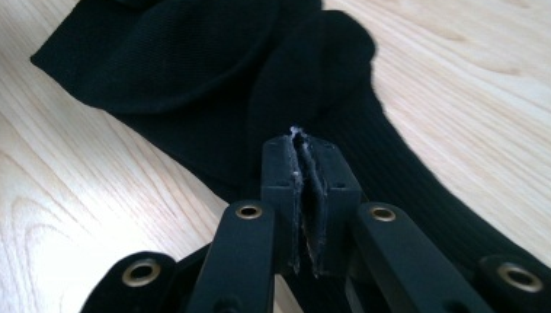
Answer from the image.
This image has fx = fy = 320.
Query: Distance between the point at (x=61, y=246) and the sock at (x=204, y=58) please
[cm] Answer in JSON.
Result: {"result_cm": 9.0}
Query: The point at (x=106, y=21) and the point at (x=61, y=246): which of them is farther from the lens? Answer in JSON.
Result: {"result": "point at (x=61, y=246)"}
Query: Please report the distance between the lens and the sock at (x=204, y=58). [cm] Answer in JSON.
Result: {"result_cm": 10.0}
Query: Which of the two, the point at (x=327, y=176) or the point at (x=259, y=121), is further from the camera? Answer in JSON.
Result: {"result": "point at (x=259, y=121)"}
